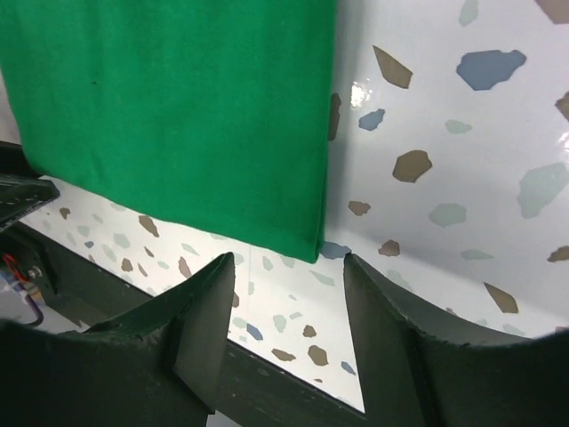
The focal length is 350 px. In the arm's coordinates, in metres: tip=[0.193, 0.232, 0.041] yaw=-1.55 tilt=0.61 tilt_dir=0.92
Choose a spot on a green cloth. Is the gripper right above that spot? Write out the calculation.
Green cloth: at (182, 110)
Going straight down, the gripper lands at: (313, 234)
Offset right in the image ≈ -0.067 m
Offset up in the image ≈ 0.052 m
Image right, in the arm's axes = (cos(yaw), sin(yaw)) = (cos(-1.55), sin(-1.55)) = (0.021, -1.000)
Image up, in the arm's axes = (-sin(yaw), cos(yaw)) = (1.000, 0.021)
Move = offset right × image right + offset up × image up = -0.067 × (0.021, -1.000) + 0.052 × (1.000, 0.021) = (0.051, 0.068) m
New position = tip + move = (0.193, 0.232) + (0.051, 0.068) = (0.244, 0.300) m
Distance to move = √(0.051² + 0.068²) = 0.085 m
Lined up (within 0.02 m)? 0.085 ≥ 0.02, so no
